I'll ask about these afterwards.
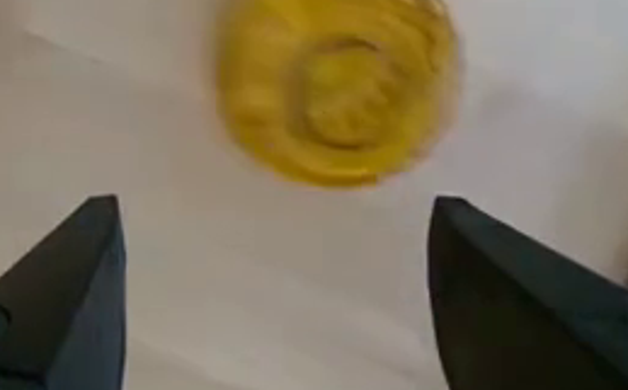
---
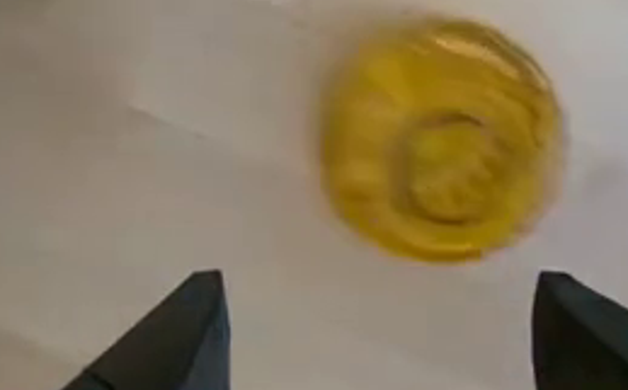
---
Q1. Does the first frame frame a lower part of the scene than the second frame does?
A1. yes

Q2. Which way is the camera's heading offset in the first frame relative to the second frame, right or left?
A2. right

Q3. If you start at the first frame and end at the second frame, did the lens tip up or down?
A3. up

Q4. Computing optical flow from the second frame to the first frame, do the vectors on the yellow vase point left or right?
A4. left

